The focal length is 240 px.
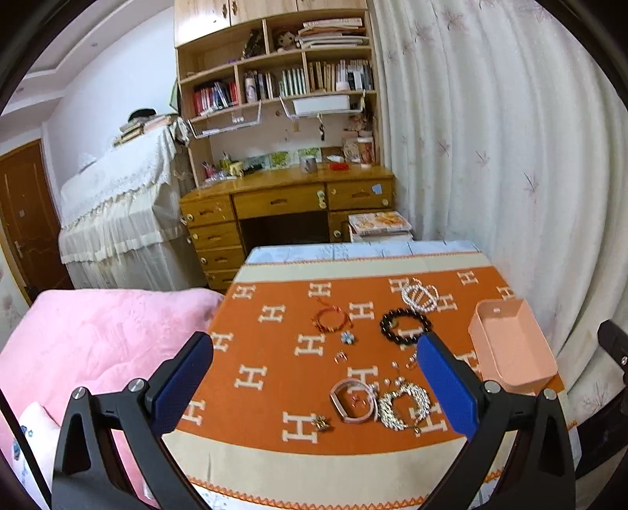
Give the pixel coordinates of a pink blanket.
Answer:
[90,345]

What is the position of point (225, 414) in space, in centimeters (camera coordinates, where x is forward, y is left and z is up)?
(29.0, 12.8, -21.8)

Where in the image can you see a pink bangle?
[352,401]

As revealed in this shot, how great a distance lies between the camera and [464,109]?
0.470 metres

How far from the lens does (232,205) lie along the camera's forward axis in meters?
1.216

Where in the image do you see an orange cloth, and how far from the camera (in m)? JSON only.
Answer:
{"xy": [275, 365], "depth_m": 0.364}

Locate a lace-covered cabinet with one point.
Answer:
(114, 212)

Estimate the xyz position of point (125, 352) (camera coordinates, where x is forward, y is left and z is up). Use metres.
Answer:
(0.540, 0.576, -0.267)

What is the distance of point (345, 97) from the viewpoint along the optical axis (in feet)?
3.534

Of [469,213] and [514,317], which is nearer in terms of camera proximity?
[514,317]

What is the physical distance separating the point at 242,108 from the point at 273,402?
4.899 ft

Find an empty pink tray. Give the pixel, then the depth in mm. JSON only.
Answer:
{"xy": [510, 345], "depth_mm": 302}

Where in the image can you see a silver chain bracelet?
(404, 406)

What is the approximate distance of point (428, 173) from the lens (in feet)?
2.547

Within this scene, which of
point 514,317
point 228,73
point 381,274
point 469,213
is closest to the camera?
point 514,317

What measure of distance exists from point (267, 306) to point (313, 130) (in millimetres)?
1394

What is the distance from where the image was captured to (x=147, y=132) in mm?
1108

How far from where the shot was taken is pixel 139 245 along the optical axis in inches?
48.48

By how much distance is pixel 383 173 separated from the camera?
3.736 ft

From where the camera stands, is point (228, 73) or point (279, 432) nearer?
point (279, 432)

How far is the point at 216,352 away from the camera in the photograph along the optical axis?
393mm

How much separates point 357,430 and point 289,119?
1.690 metres

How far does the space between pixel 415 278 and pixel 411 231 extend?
23.30 inches
